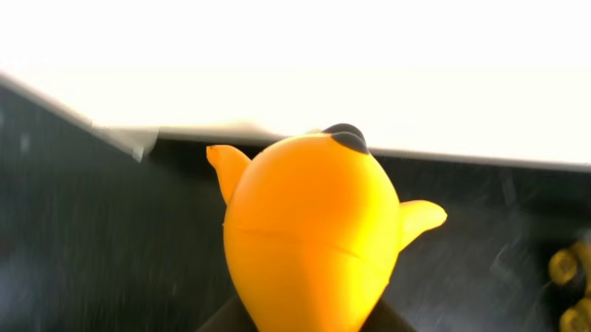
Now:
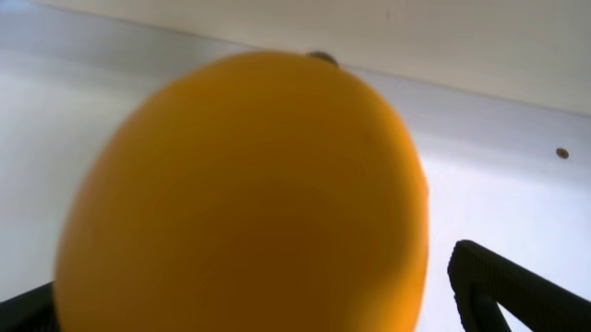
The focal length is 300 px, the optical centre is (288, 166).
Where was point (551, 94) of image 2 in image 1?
out of view
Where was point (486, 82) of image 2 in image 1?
out of view
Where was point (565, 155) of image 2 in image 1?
out of view
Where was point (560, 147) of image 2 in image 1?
out of view
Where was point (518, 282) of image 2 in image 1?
on the gripper
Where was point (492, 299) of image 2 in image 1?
on the gripper
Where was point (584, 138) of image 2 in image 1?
out of view
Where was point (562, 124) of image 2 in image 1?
out of view
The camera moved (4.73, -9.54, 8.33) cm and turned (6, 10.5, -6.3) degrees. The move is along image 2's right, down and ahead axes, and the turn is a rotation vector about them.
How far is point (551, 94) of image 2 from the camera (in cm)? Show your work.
Same point in image 1: out of view, so can't triangulate
Estimated depth: about 20.5 cm
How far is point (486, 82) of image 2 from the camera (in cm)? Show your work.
Same point in image 1: out of view, so can't triangulate
Estimated depth: about 20.7 cm
